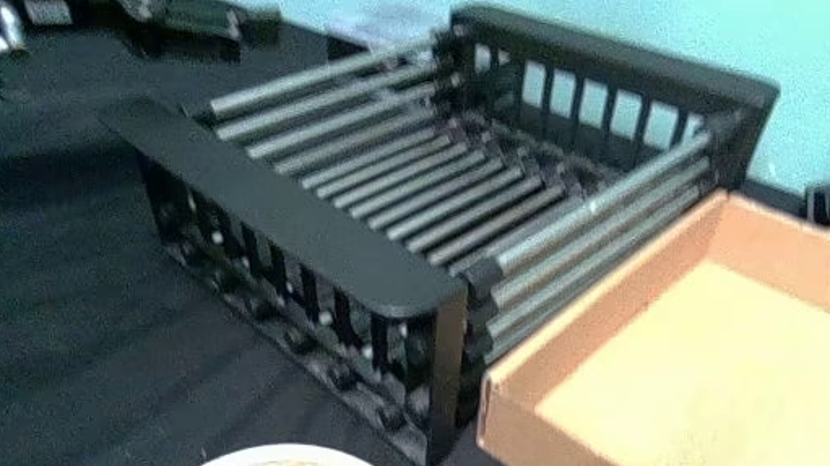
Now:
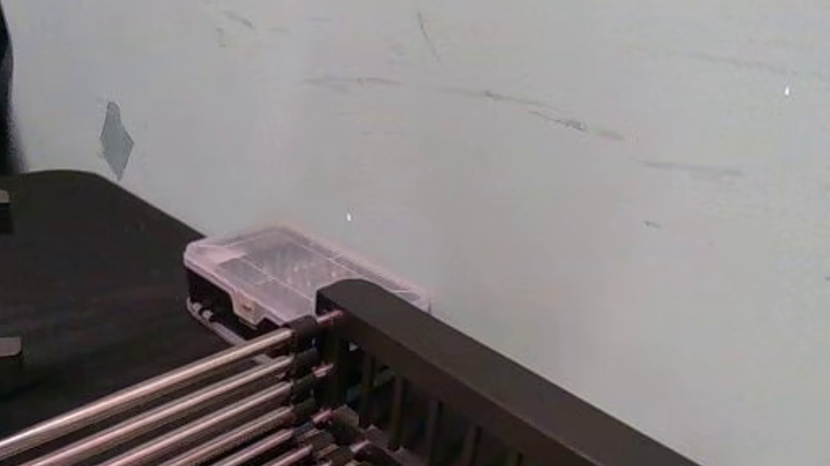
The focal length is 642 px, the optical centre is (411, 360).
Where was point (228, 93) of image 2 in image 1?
out of view
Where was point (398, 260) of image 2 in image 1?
hidden
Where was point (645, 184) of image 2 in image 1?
out of view
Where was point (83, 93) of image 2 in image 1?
out of view
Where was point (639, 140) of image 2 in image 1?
out of view
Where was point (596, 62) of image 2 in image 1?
out of view
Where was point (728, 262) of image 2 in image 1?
out of view
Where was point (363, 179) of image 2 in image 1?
out of view
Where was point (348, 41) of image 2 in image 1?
out of view
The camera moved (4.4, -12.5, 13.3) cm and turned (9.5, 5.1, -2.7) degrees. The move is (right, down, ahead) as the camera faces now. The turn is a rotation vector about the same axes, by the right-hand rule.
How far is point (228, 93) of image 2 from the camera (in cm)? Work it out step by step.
Match in image 1: out of view, so can't triangulate
Depth by eye ≈ 49.9 cm
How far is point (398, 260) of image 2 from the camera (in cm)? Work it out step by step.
Match in image 1: hidden, so can't triangulate
Depth by eye ≈ 43.1 cm
